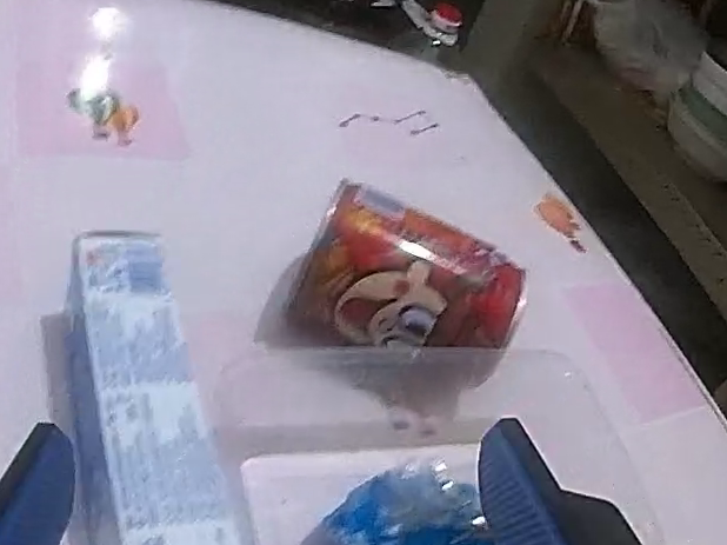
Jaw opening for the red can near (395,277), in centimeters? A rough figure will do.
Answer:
About 6 cm.
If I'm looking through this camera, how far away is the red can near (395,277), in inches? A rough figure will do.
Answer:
About 11 in.
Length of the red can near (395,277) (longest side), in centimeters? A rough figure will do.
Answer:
About 9 cm.
